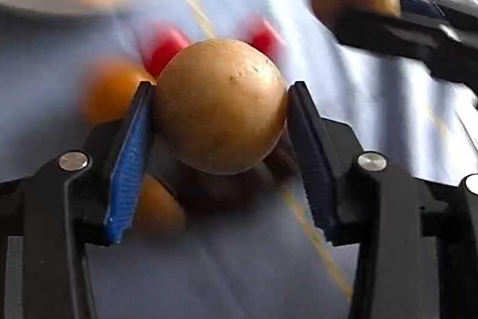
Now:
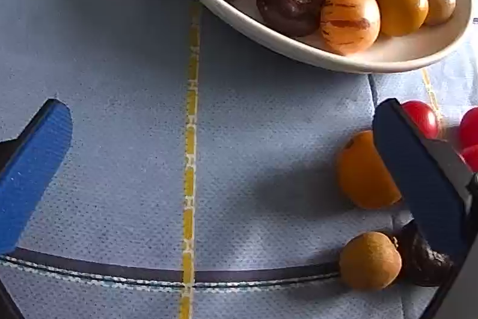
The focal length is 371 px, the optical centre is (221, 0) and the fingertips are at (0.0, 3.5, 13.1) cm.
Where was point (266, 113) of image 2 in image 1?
[11, 69]
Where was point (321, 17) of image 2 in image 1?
out of view
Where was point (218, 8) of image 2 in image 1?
out of view
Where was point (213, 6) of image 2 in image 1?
out of view
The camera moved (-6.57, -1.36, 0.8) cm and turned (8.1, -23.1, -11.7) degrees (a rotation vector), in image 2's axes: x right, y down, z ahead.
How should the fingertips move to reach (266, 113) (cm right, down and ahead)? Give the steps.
Same point in image 1: (11, 69)
Lens distortion: too large to triangulate
Depth ≈ 18.4 cm
Right of the camera ≈ 2.3 cm
Down from the camera ≈ 5.8 cm
Offset = (right, down, depth) − fingertips = (2.3, 5.8, 18.4) − (0.0, 3.5, 13.1) = (2.3, 2.3, 5.3) cm
Would closing now pinch that exact spot? no
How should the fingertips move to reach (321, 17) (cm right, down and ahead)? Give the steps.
Same point in image 1: out of view, so can't triangulate
Depth ≈ 19.7 cm
Right of the camera = (x − centre x) × depth / focal length = (321 − 221) × 19.7 / 371 = 5.3 cm
Down from the camera = (y − centre y) × depth / focal length = (17 − 0) × 19.7 / 371 = 0.9 cm
Offset = (right, down, depth) − fingertips = (5.3, 0.9, 19.7) − (0.0, 3.5, 13.1) = (5.3, -2.6, 6.6) cm
Would closing now pinch that exact spot? no
